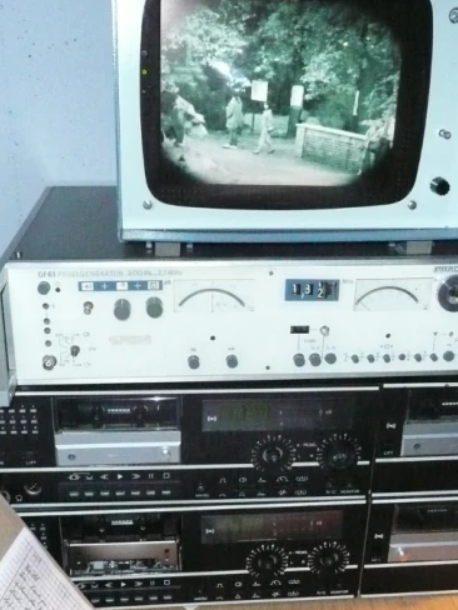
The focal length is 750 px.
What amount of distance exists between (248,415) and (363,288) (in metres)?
0.22

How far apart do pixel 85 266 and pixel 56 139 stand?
48cm

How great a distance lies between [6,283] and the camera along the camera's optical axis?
875 mm

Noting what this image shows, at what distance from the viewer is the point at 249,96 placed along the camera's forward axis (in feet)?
2.87

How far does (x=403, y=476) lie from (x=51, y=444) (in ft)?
1.53

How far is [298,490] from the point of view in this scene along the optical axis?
1.00m

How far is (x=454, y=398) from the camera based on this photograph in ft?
3.18

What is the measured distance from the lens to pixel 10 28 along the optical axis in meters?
1.20

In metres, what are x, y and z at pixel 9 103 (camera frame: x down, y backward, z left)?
(-0.33, -1.25, 0.36)

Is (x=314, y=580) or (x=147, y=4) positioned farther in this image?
(x=314, y=580)

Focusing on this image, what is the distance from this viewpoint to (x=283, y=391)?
3.06 feet

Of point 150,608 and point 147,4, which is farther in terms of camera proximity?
point 150,608

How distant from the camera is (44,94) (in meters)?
1.25

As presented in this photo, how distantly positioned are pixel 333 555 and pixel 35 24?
3.06ft

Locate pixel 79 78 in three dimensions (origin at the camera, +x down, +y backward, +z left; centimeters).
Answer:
(-37, -124, 25)

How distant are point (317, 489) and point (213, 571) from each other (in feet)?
0.62

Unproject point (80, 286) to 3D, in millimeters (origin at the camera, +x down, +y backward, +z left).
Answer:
(-21, -882, 175)

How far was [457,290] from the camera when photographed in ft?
3.04

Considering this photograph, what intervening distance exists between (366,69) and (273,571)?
2.20 ft

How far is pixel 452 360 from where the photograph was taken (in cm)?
96

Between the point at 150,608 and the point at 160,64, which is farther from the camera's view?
the point at 150,608
